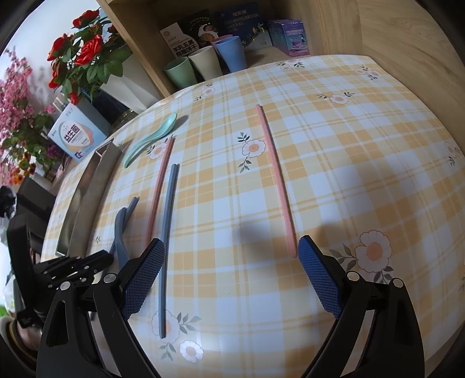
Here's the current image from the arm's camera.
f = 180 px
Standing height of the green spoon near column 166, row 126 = 1.9 centimeters
